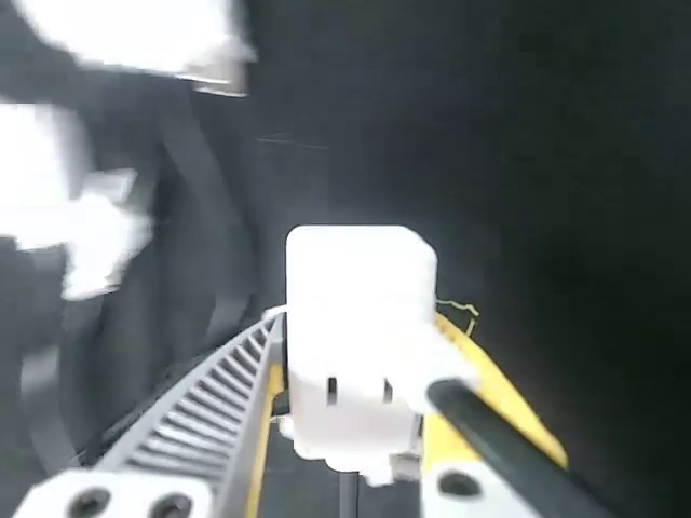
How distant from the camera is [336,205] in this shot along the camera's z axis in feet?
0.646

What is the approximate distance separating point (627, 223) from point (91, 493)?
0.564ft

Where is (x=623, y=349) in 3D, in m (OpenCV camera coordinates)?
(0.098, 0.033, 0.167)

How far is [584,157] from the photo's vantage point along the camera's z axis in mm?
172

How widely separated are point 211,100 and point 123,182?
0.056 metres

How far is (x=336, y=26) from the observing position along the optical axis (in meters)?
0.198

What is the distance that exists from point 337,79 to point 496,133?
6.6 centimetres

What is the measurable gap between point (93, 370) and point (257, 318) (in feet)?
0.285

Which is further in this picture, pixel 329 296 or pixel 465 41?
pixel 465 41

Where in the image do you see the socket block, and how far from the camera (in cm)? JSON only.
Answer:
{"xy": [361, 323], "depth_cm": 11.5}

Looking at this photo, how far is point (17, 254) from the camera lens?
0.801ft

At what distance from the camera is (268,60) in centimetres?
20.7

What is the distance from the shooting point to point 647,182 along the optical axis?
0.166 m

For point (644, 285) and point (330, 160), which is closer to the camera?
point (644, 285)

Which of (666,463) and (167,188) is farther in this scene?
(167,188)

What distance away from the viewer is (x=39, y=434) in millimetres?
237

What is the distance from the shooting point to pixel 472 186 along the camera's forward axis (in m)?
0.182

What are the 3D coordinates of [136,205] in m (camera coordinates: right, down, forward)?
(-0.090, -0.022, 0.224)
